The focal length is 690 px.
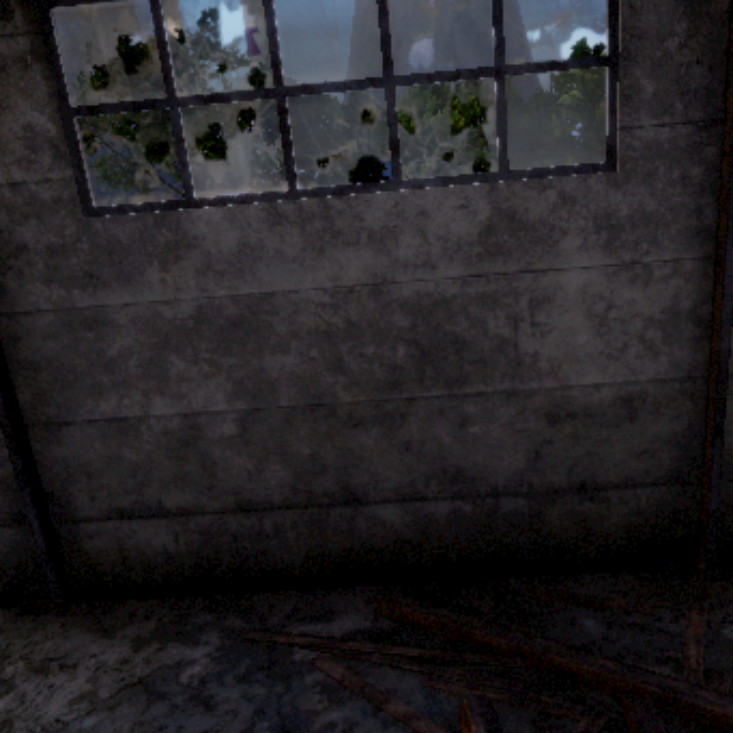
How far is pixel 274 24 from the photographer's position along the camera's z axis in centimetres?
682

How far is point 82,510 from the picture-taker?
8643 millimetres

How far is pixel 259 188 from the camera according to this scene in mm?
29872

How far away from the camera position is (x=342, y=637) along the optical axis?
25.7 ft

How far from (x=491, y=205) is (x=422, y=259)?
90cm

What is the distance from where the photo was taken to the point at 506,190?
7057 mm

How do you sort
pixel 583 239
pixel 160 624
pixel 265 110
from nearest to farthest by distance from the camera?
pixel 583 239 < pixel 160 624 < pixel 265 110

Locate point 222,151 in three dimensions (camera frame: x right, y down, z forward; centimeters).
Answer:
(-550, -830, 2710)

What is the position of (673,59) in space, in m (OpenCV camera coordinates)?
(2.99, -2.97, 6.55)

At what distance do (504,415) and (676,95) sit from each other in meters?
3.74

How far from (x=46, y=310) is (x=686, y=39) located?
7.22 m

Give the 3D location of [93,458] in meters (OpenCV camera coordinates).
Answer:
(-3.24, 1.11, 8.41)

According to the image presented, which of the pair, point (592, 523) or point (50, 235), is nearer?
point (50, 235)

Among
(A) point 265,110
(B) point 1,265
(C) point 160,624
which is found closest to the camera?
(B) point 1,265

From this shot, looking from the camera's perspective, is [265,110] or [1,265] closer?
[1,265]

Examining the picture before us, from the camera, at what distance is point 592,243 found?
7151 millimetres

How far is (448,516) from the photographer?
8283 mm

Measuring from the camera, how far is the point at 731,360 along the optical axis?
7411 millimetres

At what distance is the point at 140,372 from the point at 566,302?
15.9 feet

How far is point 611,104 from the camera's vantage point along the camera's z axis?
6.78 meters

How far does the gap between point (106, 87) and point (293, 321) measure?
65.0 feet

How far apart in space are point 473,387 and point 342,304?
1753 millimetres

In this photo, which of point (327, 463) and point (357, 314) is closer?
point (357, 314)
